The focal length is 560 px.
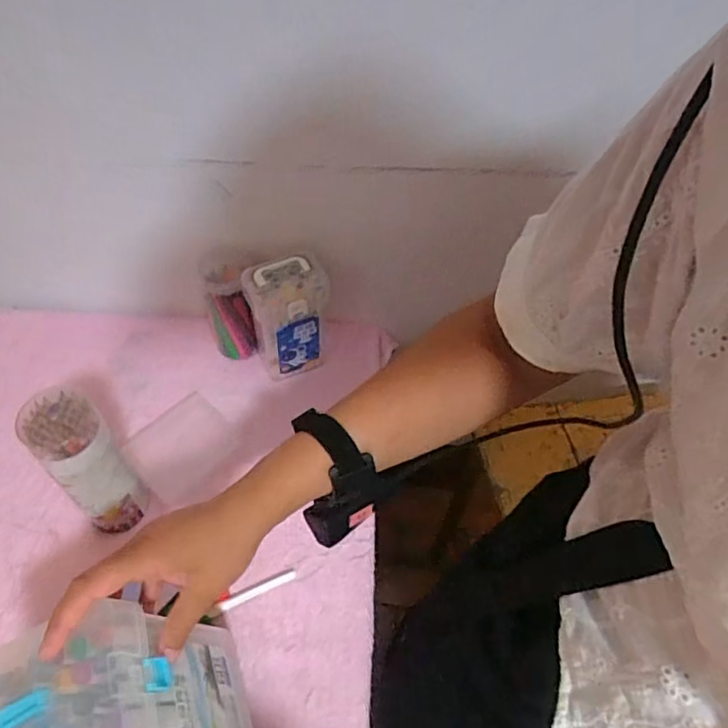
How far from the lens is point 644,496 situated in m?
0.383

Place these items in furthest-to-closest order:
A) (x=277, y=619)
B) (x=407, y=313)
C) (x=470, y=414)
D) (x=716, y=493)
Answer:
1. (x=407, y=313)
2. (x=277, y=619)
3. (x=470, y=414)
4. (x=716, y=493)

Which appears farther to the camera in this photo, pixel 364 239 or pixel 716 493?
pixel 364 239

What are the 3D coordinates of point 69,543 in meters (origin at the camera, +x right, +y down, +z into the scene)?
(-0.314, 0.190, 0.555)

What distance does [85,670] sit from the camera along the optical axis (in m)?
0.347

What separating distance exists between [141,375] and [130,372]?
20 mm

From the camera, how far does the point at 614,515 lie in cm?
38.4

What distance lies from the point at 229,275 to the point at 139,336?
18.5cm

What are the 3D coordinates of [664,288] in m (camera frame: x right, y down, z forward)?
(0.137, -0.035, 0.281)

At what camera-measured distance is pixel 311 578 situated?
1.851ft

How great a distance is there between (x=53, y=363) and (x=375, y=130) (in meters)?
0.507

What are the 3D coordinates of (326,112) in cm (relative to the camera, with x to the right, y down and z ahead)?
(-4.2, -25.4, 56.3)

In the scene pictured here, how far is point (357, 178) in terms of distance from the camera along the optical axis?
0.608 metres

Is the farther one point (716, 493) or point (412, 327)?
point (412, 327)

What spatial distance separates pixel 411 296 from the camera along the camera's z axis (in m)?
0.780

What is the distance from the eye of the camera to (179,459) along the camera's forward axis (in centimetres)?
62.3

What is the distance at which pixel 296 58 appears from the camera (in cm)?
52.8

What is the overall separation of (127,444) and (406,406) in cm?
37.7

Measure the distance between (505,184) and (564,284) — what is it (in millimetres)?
295

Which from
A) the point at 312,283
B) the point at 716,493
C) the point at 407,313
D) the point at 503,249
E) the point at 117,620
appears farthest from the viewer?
the point at 407,313

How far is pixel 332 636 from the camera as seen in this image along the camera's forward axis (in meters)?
0.532

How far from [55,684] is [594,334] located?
402 millimetres
